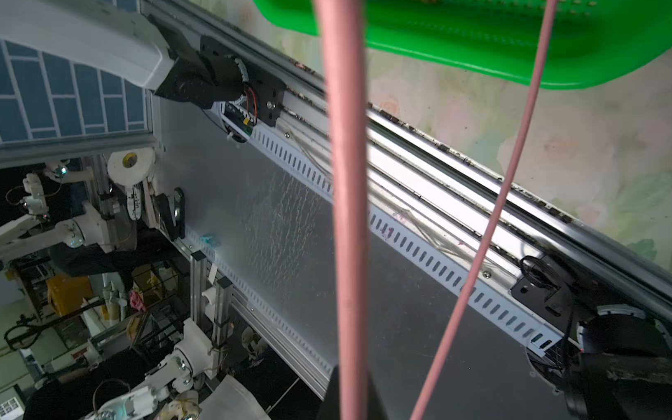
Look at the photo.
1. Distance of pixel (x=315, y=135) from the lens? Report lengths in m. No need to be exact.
0.43 meters
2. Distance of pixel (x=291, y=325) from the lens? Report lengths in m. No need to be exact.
0.61 meters
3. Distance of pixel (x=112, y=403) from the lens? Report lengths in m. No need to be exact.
0.62 meters
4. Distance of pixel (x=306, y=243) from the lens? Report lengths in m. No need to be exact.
0.51 meters
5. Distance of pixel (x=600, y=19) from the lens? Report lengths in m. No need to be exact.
0.22 meters
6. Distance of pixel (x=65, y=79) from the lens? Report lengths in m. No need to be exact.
0.55 meters
